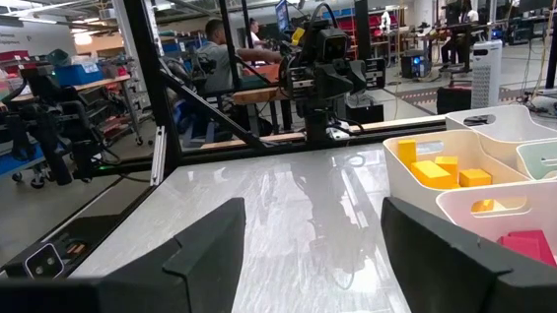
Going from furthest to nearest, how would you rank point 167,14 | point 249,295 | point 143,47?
point 167,14, point 143,47, point 249,295

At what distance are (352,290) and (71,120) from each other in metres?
0.63

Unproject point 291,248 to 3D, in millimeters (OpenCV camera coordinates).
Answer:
(18, 125, 433)

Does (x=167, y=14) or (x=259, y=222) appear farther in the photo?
(x=167, y=14)

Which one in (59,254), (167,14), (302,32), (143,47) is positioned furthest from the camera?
(167,14)

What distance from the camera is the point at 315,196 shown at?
0.57 m

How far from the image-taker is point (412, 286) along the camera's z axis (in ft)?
0.28

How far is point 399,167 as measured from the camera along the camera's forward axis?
0.39 m

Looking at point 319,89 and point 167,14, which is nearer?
point 319,89

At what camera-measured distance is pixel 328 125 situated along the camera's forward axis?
30.92 inches

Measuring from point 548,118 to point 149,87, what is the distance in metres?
2.67

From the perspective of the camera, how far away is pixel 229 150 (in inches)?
35.30

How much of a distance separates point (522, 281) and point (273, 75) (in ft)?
6.53

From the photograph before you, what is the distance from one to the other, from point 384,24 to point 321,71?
4.30 metres

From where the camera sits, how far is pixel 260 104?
2031mm

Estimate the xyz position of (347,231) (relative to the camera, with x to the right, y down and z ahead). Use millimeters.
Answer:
(97, 106, 447)

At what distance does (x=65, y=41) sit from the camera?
174.68 inches

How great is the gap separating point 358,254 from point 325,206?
13.9 centimetres

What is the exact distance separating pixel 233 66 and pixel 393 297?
1.81 m

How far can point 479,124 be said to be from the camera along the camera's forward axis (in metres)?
0.59

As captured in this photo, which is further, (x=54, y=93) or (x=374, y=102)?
(x=374, y=102)

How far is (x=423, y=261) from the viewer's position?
0.08 meters

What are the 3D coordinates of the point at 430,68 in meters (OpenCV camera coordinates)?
(1.959, -1.136, 4.118)
